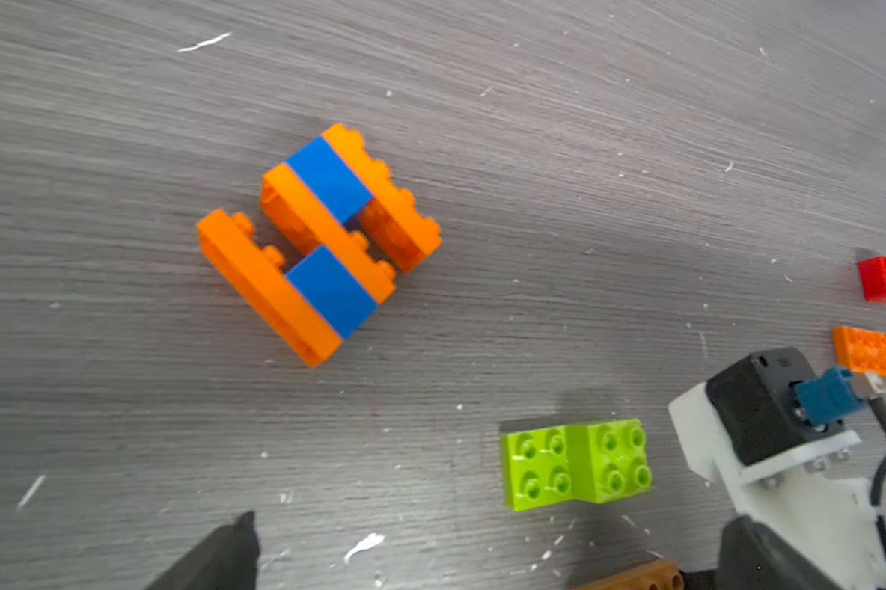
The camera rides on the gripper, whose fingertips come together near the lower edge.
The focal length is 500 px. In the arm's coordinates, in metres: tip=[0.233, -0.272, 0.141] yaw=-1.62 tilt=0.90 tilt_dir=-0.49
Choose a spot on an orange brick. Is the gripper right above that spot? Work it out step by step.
Orange brick: at (864, 348)
Spot straight below the gripper: (330, 501)
Error right in the image: about 0.385 m
Error up in the image: about 0.084 m
Image right, in the arm's axes = (cos(yaw), sin(yaw)) = (cos(-1.62), sin(-1.62)) = (-0.049, -0.999)
Image up, in the arm's axes = (-sin(yaw), cos(yaw)) = (0.999, -0.049)
Move = error right * image right + error up * image up = 0.385 * (-0.049, -0.999) + 0.084 * (0.999, -0.049) = (0.065, -0.389) m
New position = tip + move = (0.233, -0.272) + (0.065, -0.389) = (0.298, -0.661) m
Length of the move = sqrt(0.065^2 + (-0.389)^2) = 0.394 m
Lined up (within 0.02 m)? 0.394 >= 0.02, so no
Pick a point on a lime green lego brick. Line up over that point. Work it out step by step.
Lime green lego brick: at (610, 469)
Spot straight below the gripper: (330, 501)
Error right in the image: about 0.117 m
Error up in the image: about 0.010 m
Image right, in the arm's axes = (cos(yaw), sin(yaw)) = (cos(-1.62), sin(-1.62)) = (-0.049, -0.999)
Image up, in the arm's axes = (-sin(yaw), cos(yaw)) = (0.999, -0.049)
Move = error right * image right + error up * image up = 0.117 * (-0.049, -0.999) + 0.010 * (0.999, -0.049) = (0.004, -0.117) m
New position = tip + move = (0.233, -0.272) + (0.004, -0.117) = (0.237, -0.389) m
Length of the move = sqrt(0.004^2 + (-0.117)^2) = 0.117 m
Already lined up (within 0.02 m)? 0.117 >= 0.02, so no
